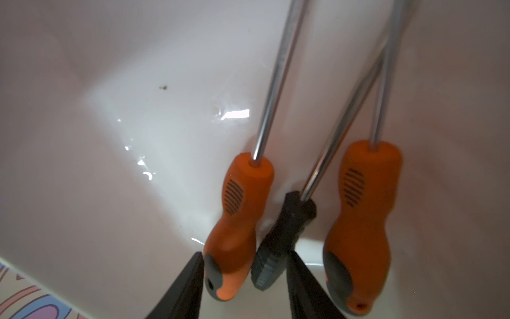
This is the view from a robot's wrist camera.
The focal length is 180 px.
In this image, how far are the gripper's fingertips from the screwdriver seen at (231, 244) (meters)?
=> Estimated at 0.015 meters.
